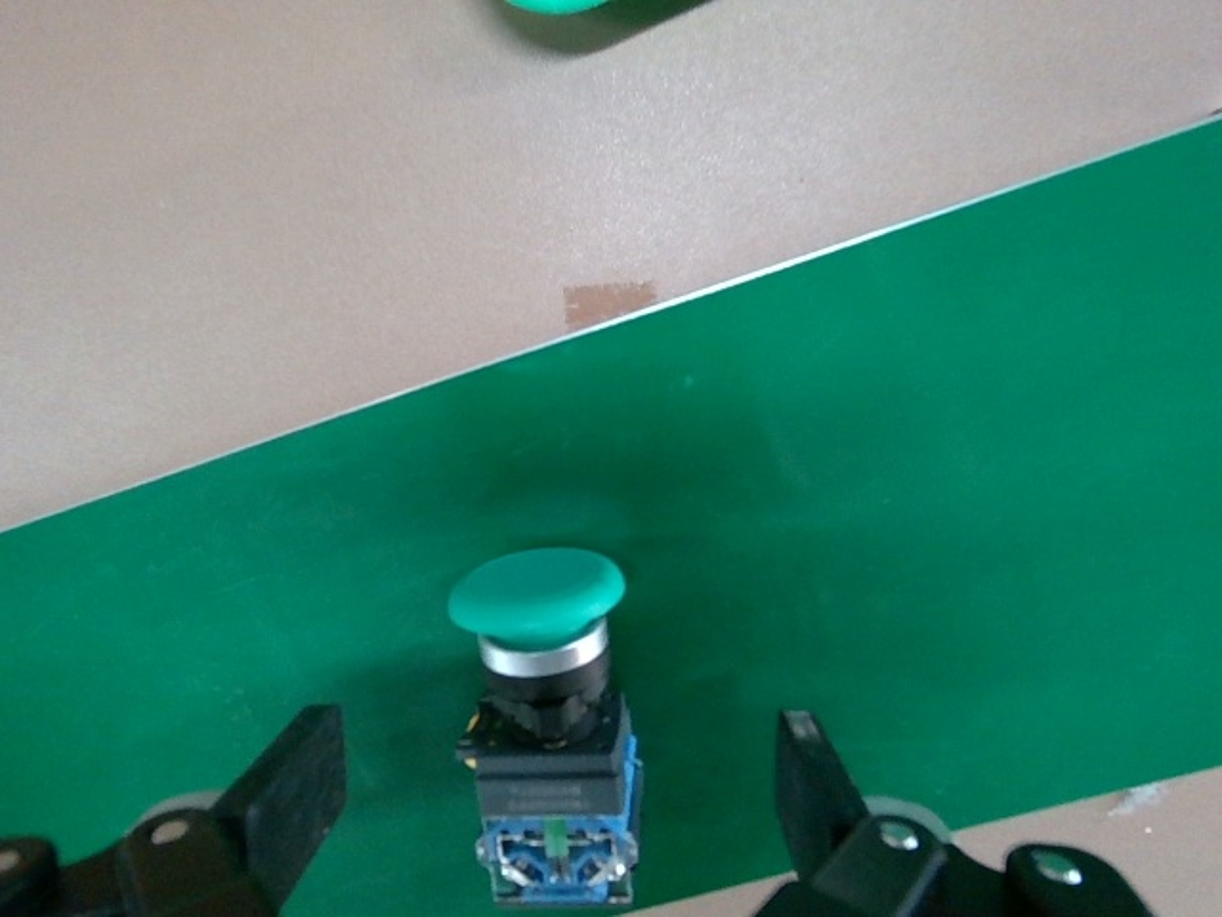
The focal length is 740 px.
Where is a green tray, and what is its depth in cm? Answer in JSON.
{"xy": [898, 478], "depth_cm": 16.9}
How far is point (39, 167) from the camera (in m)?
0.236
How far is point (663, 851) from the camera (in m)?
0.190
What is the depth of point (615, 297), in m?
0.235
